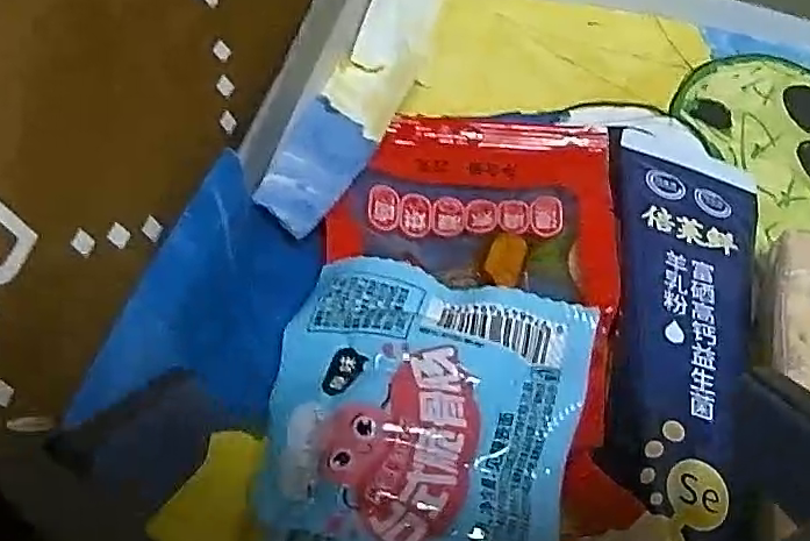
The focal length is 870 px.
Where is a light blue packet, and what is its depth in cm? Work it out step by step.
Location: (420, 408)
Edges: (269, 436), (560, 483)
Size in pixels = √((560 - 269)² + (483 - 436)²) = 295 px
Actual size ≈ 5.9 cm
Distance = focal length × actual size / size in pixels = 870 × 5.9 / 295 = 17.4 cm
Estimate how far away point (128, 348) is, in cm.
15.2
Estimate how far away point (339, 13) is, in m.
0.24
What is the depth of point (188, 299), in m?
0.17
